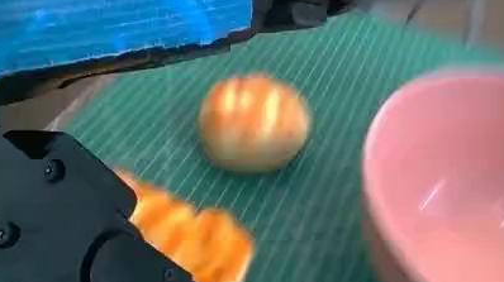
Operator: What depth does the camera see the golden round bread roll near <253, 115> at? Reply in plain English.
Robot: The range from the camera to the golden round bread roll near <253, 115> is 32.9 cm.
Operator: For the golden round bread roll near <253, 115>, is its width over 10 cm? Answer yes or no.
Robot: No.
